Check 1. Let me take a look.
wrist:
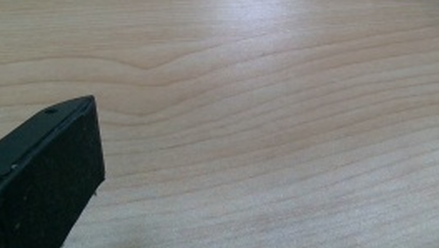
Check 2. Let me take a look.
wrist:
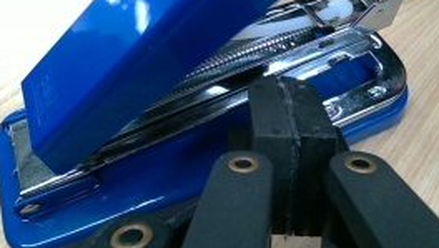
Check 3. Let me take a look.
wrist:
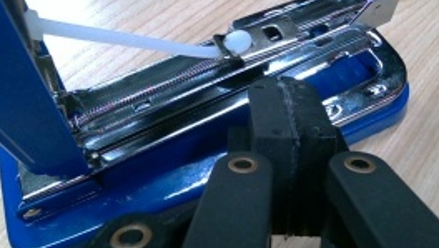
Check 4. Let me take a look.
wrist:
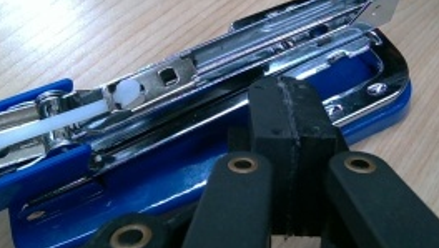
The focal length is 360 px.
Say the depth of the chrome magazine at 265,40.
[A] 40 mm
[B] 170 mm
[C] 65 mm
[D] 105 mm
[D]
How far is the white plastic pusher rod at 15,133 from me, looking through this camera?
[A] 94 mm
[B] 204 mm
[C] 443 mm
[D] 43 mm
[A]
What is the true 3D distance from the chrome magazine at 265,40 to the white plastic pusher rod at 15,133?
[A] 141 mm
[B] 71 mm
[B]
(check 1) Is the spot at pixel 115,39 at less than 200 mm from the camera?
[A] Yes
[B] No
[A]
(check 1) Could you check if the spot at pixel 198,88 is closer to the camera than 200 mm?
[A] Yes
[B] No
[A]
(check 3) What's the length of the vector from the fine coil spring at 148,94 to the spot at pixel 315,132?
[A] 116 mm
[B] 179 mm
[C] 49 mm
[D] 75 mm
[C]
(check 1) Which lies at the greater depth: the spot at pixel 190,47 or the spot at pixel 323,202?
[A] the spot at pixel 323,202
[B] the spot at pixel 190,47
[B]
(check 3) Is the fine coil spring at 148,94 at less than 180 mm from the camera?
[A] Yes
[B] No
[A]
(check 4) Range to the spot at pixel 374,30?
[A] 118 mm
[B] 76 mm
[A]
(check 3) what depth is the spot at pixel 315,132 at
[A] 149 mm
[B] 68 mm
[B]
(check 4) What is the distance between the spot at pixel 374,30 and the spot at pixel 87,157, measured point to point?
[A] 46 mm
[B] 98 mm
[B]
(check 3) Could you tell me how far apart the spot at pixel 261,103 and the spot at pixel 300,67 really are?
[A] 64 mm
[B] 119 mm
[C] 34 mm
[C]
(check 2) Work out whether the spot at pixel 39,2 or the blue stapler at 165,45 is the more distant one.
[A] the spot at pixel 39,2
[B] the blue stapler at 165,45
[A]
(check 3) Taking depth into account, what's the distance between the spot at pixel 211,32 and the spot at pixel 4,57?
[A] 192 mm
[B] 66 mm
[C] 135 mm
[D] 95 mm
[D]
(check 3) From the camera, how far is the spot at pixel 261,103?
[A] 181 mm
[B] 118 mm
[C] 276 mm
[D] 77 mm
[D]
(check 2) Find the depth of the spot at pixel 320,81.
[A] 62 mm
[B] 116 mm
[B]
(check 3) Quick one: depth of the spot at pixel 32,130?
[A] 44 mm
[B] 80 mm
[B]
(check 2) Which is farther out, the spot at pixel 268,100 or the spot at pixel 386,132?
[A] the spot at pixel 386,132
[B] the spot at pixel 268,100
[A]
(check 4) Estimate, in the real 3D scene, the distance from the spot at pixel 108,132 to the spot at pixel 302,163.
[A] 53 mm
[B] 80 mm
[A]
